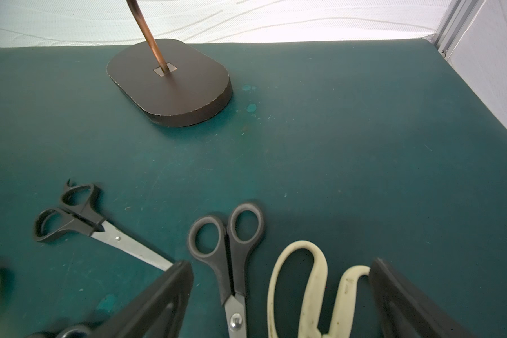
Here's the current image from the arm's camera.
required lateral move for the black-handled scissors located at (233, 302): left
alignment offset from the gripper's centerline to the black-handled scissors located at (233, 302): left 27 mm / down 51 mm
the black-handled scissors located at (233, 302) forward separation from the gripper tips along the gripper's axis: 17 mm
